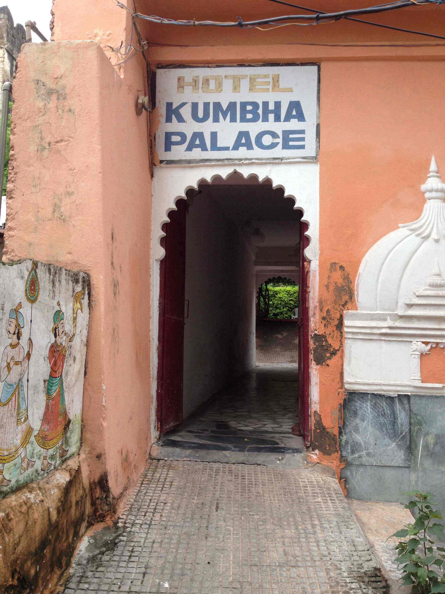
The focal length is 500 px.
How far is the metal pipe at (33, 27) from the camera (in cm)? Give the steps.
Edge pixels: (26, 40), (48, 40)
Physical span ~ 16.2 cm
Span in the image = 48 - 26 = 22 px
Distance = focal length * physical span / span in the image = 500 * 16.2 / 22 = 368.2 cm
